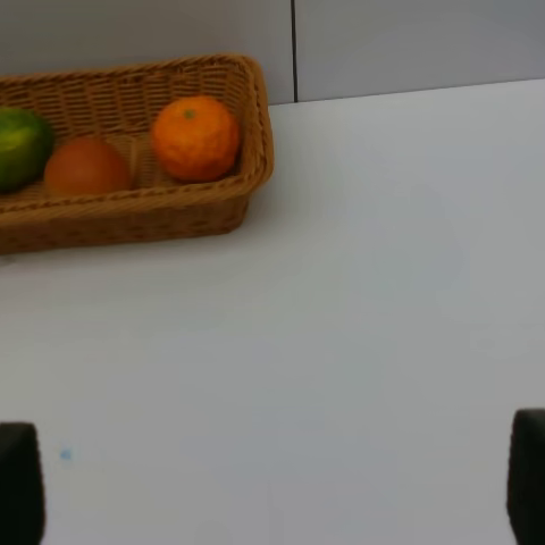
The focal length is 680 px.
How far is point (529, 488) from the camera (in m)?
0.12
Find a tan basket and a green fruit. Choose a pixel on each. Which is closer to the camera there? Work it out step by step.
Tan basket: pixel (114, 105), depth ≈ 65.8 cm
Green fruit: pixel (3, 147), depth ≈ 57.0 cm
Depths: 57.0 < 65.8
Answer: green fruit
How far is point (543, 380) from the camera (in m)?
0.45
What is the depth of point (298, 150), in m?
0.65
